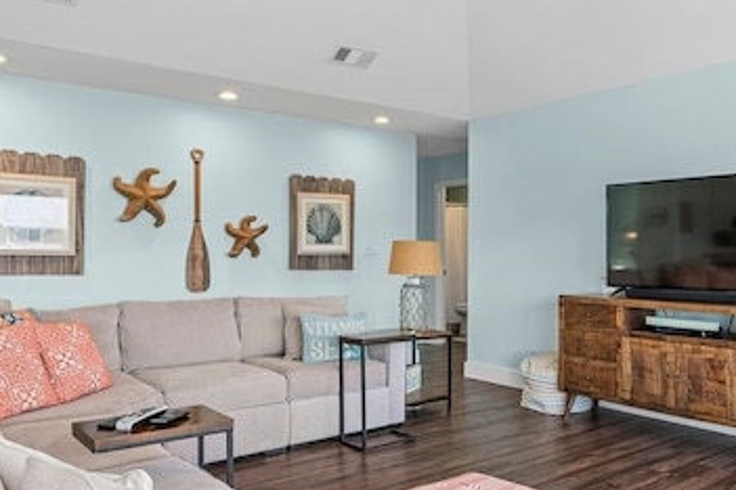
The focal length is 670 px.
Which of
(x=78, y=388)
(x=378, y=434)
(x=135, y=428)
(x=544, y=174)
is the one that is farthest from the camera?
(x=544, y=174)

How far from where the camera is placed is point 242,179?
5.81 m

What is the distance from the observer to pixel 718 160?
14.5 feet

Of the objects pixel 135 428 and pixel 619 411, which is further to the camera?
pixel 619 411

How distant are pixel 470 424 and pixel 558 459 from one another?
3.07 feet

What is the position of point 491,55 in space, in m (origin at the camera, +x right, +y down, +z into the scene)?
(0.99, -1.50, 5.24)

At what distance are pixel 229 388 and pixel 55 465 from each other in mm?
2767

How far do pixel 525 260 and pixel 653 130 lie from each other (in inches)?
61.6

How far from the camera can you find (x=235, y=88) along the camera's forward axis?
5.10 m

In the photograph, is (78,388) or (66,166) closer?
(78,388)

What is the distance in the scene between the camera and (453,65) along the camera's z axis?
213 inches

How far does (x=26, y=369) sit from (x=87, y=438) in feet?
3.27

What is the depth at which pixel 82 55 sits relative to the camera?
4272mm

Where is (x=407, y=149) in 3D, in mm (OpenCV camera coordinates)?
(425, -976, 6828)

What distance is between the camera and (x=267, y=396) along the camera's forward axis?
160 inches

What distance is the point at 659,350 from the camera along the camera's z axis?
13.7 feet

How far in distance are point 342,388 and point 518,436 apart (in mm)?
1221

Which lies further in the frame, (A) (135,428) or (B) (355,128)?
(B) (355,128)

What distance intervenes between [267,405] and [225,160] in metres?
2.44

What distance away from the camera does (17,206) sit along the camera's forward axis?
482 cm

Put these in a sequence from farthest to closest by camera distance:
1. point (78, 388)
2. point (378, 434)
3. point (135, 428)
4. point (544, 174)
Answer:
point (544, 174) → point (378, 434) → point (78, 388) → point (135, 428)

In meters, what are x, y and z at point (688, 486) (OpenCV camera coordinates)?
(1.69, 1.27, 3.36)

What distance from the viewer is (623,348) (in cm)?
436
